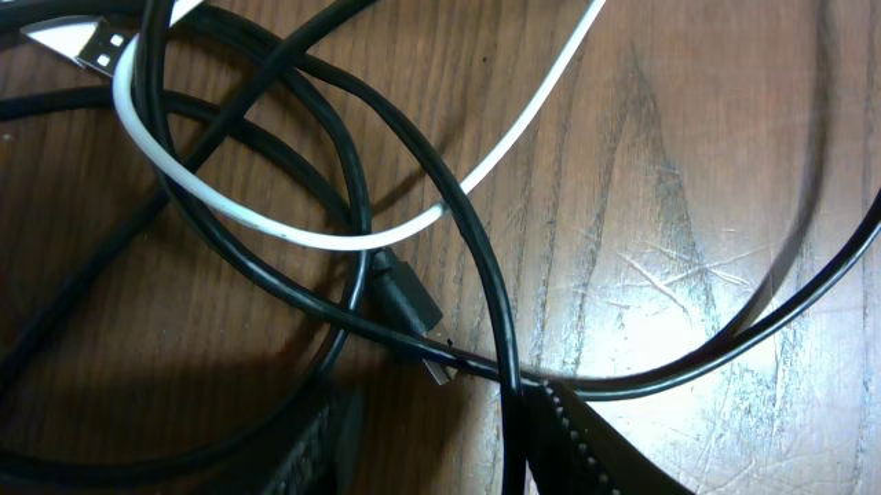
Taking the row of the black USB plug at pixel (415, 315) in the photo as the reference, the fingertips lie below it.
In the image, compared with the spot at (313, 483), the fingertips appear higher.
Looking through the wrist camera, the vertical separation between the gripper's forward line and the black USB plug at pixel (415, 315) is 1.0 centimeters up.
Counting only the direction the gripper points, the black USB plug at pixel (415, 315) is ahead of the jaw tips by 1.9 centimeters.
